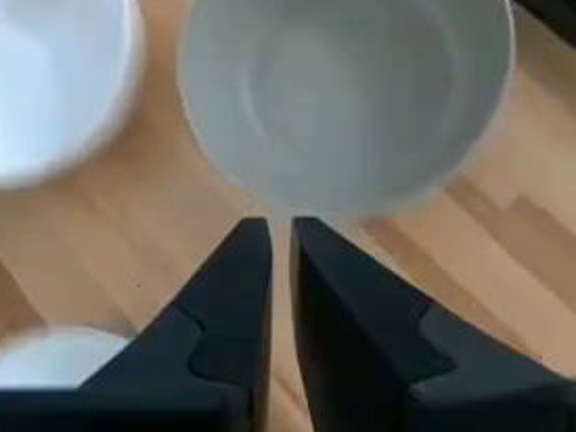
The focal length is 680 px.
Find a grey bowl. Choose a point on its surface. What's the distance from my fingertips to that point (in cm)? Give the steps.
Where the fingertips would meet: pixel (286, 246), depth ≈ 10.9 cm
Grey bowl: pixel (348, 42), depth ≈ 38.7 cm
Ahead = object depth - fingertip depth = 38.7 - 10.9 = 27.8 cm
Right of the fingertips ≈ 6.2 cm
Down from the fingertips ≈ -6.8 cm
Total distance = sqrt(ahead^2 + right^2 + down^2) = sqrt(27.8^2 + 6.2^2 + (-6.8)^2) = 29.3 cm
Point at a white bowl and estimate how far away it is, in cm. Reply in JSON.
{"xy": [19, 24], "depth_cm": 45.2}
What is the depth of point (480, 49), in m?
0.34
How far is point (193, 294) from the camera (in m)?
0.08
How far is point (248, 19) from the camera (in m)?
0.39
